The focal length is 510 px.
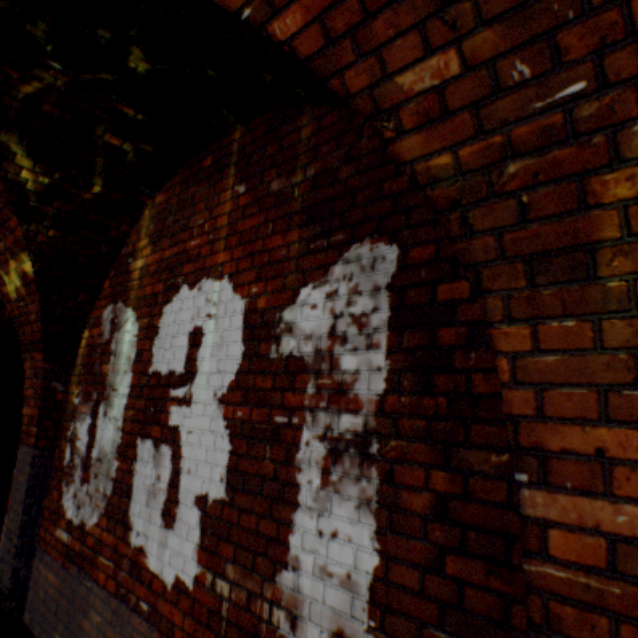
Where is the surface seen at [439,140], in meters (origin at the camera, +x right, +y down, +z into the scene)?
(0.36, -0.56, 1.69)

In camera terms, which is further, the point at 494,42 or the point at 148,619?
the point at 148,619

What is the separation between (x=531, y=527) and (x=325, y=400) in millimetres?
1107

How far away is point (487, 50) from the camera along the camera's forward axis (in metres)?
1.53

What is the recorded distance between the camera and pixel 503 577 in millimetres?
1780

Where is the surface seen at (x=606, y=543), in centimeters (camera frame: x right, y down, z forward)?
(71, 57, 142)

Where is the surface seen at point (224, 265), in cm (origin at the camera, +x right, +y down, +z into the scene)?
(-64, -35, 334)

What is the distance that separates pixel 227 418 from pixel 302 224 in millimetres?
1198

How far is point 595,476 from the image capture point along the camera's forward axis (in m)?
1.46

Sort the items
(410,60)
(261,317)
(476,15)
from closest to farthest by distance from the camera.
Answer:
(476,15) < (410,60) < (261,317)

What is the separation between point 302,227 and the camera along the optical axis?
113 inches

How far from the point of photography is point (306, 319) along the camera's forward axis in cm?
269

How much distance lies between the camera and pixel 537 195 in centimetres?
155

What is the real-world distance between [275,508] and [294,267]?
49.8 inches

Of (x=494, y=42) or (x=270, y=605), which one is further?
(x=270, y=605)

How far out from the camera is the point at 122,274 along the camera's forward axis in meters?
4.48

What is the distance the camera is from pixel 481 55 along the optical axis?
1.54 m

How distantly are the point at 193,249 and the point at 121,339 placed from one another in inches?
45.9

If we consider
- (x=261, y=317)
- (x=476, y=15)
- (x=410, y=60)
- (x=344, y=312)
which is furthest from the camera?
(x=261, y=317)

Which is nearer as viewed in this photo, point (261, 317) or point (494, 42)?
point (494, 42)

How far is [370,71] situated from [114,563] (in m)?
3.50

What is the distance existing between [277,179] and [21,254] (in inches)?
107

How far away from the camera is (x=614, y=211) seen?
1.44m
